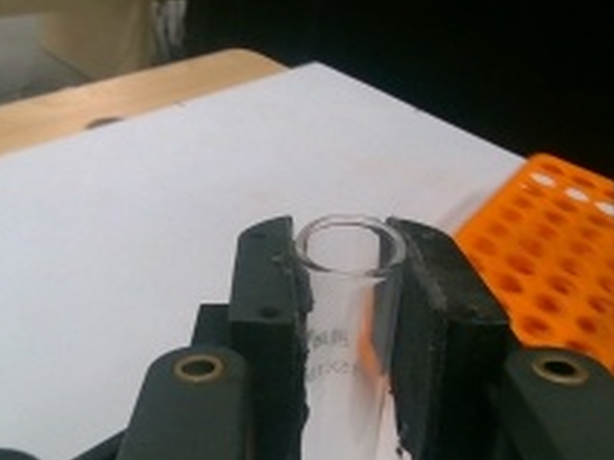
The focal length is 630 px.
the point at column 430, row 311 depth (from camera) (meters) = 0.084
the point at column 56, row 36 compared to the point at column 175, row 198, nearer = point at column 175, row 198
the point at column 97, row 117 depth from viewpoint (meters) = 0.527
camera range to the point at column 94, row 7 (meters) = 1.736
the point at column 331, row 41 distance to camera (meters) = 1.427
sensor-to-point at column 459, row 339 distance (meters) = 0.080
